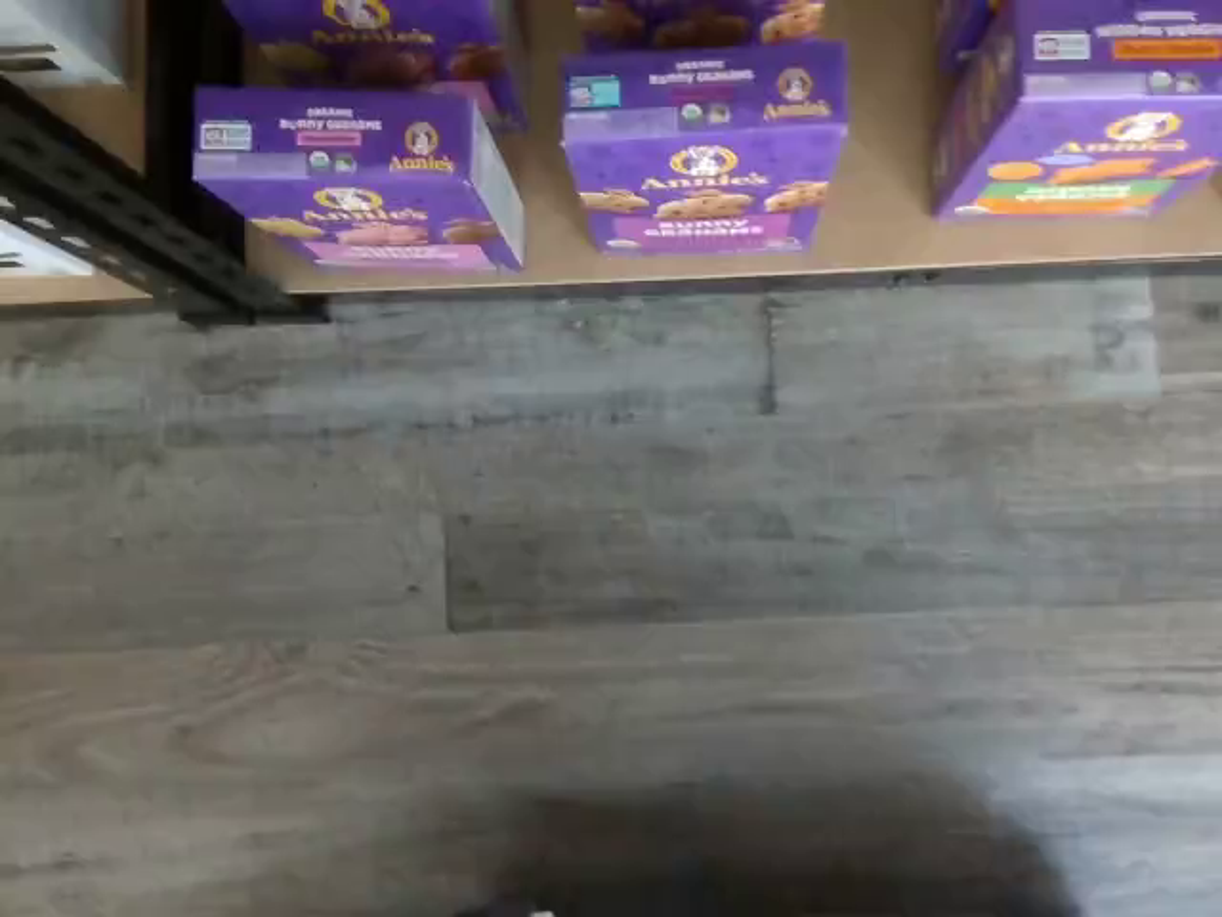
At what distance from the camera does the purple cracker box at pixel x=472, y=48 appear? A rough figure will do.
643 millimeters
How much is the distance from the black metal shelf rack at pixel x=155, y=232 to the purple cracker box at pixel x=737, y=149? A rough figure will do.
317 millimeters
